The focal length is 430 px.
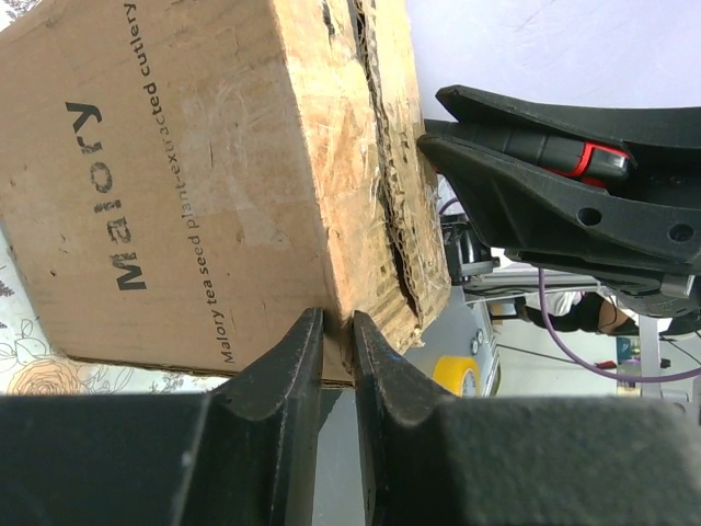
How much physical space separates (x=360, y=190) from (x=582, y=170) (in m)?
0.111

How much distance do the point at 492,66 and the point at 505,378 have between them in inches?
100.63

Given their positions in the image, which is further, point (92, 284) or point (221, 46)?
point (92, 284)

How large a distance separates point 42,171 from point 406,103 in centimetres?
17.3

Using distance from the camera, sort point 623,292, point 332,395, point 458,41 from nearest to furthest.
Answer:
point 623,292
point 332,395
point 458,41

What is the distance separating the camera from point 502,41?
0.638 metres

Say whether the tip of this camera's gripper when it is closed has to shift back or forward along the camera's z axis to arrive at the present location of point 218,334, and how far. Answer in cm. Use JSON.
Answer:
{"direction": "forward", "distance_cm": 2.6}

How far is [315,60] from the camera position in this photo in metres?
0.134

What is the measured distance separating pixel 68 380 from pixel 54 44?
0.197m

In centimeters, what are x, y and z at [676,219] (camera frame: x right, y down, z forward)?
(13.5, -1.9, 17.1)

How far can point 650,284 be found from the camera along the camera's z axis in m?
0.195

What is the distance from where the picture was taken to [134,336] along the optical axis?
0.210 meters

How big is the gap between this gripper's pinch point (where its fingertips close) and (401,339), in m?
0.039

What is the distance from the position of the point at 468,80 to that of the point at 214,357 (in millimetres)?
662

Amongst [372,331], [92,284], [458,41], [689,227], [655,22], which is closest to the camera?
[372,331]

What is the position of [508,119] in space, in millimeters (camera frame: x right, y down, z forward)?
(78, -68, 199)

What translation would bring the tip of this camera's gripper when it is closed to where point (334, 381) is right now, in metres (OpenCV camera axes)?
(-0.001, 0.022, 0.000)

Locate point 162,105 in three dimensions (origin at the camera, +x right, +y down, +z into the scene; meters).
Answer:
(-0.062, -0.056, 0.147)

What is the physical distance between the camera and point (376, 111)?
16.7 cm

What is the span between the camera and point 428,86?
71.9 cm

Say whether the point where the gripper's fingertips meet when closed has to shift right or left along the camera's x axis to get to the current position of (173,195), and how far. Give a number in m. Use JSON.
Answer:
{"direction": "left", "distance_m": 0.062}

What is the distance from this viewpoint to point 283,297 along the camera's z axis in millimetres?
150

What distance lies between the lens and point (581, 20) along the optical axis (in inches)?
22.96

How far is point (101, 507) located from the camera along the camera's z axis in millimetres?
29

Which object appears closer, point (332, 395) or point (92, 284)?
point (92, 284)

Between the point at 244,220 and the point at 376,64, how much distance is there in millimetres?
81

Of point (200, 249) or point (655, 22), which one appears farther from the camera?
point (655, 22)
